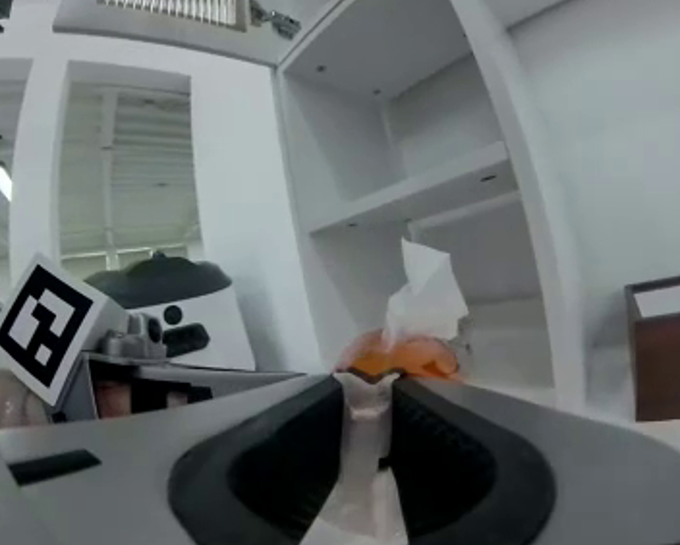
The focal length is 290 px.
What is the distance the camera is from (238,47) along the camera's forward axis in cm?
32.8

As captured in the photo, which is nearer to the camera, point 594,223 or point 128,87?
point 594,223

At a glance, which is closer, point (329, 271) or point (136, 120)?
point (329, 271)

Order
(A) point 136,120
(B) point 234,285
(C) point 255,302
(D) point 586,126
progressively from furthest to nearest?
(A) point 136,120
(B) point 234,285
(C) point 255,302
(D) point 586,126

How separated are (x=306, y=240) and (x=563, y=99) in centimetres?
41.3

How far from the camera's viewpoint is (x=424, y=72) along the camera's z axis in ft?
1.333

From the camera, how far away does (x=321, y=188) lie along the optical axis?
0.392 m

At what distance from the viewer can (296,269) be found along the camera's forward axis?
34.08 inches

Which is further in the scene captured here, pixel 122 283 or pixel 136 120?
pixel 136 120

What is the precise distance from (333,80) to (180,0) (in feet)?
0.836

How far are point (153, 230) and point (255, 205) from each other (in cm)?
433.2

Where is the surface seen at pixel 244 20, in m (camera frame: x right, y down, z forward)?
(-0.154, -0.368, 0.334)

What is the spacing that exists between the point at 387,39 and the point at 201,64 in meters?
1.596

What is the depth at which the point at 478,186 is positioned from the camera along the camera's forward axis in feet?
0.887

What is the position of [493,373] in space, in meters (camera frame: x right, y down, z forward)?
(0.190, 0.133, 0.336)

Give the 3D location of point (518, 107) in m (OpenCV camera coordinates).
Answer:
(0.137, -0.125, 0.177)

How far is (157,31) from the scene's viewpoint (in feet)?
0.849

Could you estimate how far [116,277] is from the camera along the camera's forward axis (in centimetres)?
69.6

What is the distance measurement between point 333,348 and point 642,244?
16.98 inches

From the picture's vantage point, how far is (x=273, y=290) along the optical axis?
100.0cm

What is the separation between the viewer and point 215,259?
1.411m

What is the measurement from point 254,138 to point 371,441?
3.510 ft

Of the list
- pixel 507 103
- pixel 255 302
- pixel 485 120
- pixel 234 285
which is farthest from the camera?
pixel 234 285
